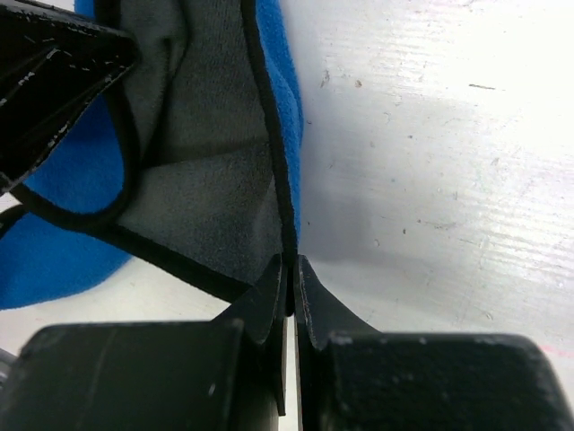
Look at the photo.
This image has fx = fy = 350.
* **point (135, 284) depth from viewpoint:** 0.23 meters
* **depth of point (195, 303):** 0.22 meters
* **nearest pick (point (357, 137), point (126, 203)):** point (357, 137)
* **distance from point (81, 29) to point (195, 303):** 0.15 meters
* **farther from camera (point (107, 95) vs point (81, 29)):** point (107, 95)
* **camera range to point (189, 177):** 0.18 meters
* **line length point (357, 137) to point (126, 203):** 0.13 meters
